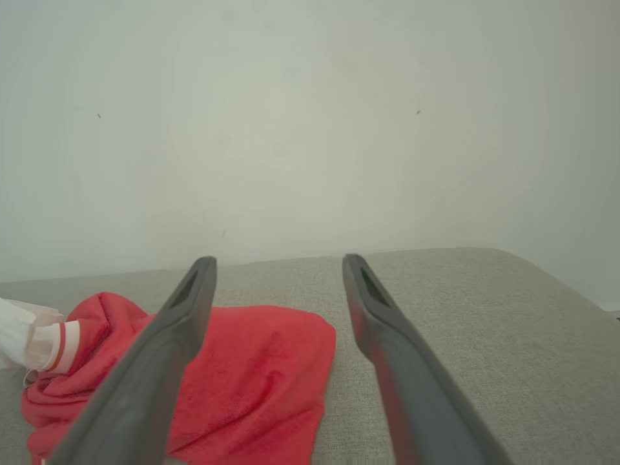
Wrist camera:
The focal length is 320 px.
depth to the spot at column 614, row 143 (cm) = 60
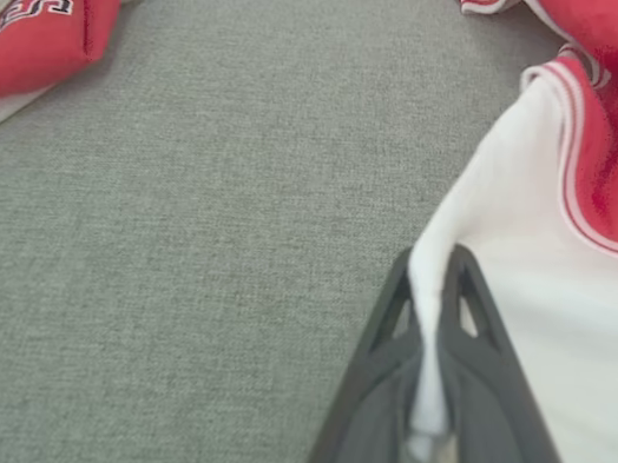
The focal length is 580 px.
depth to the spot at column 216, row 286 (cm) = 18
